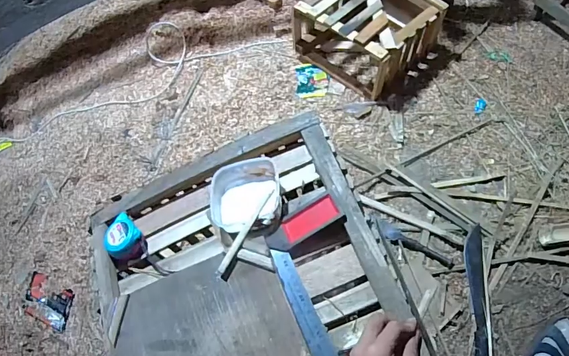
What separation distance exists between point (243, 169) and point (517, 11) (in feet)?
4.164

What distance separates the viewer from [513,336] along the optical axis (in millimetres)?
730

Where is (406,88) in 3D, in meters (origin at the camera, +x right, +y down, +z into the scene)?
(0.328, -0.259, 1.106)

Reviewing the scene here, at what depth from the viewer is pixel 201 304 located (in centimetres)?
47.5

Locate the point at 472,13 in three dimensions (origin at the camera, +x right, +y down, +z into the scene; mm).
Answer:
(594, -593, 1238)

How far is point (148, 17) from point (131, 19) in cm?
7.4

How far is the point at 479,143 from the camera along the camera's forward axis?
96.8 cm

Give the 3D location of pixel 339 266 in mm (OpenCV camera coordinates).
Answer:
(67, 110, 501)

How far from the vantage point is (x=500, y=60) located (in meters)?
1.127

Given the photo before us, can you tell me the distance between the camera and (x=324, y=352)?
441 mm

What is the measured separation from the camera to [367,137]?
3.405ft

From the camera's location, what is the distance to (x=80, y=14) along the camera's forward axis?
1.493 m

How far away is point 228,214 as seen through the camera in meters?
0.558

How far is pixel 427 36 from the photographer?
3.529 feet
